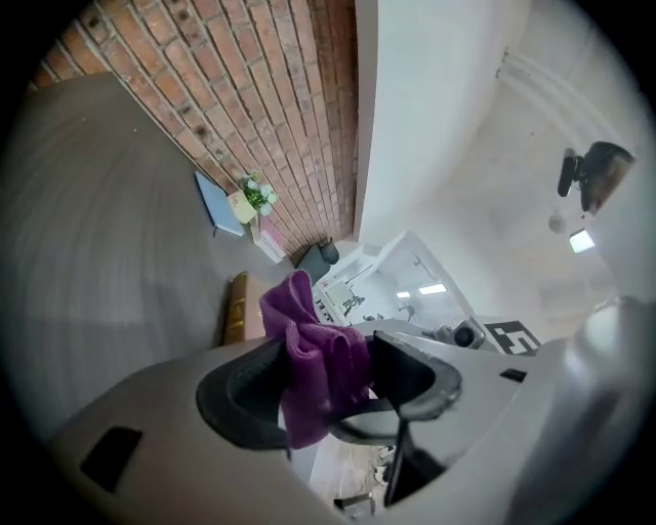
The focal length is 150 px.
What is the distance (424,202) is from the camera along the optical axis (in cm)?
191.3

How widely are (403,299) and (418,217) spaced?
3.648m

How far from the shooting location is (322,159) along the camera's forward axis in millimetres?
705

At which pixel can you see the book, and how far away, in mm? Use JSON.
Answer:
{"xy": [237, 305], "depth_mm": 221}

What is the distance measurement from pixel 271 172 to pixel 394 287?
16.535 feet

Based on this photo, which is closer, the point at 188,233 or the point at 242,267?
the point at 188,233

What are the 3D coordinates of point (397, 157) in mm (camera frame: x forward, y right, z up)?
(797, 399, 618)

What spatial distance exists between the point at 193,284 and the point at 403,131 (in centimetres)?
101.1

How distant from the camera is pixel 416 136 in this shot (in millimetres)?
711

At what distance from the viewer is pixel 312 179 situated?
787mm

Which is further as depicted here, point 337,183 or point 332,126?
point 337,183

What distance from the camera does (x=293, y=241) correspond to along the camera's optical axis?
119.7 cm

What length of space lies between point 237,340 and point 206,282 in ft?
0.399

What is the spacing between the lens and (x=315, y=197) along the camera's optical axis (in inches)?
36.34

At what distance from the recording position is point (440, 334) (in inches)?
4.80

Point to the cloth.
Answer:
(306,355)

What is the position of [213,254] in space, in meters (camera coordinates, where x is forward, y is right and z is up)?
(0.278, -0.245, 0.010)

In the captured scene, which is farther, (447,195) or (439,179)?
(447,195)

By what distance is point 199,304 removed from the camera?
177mm
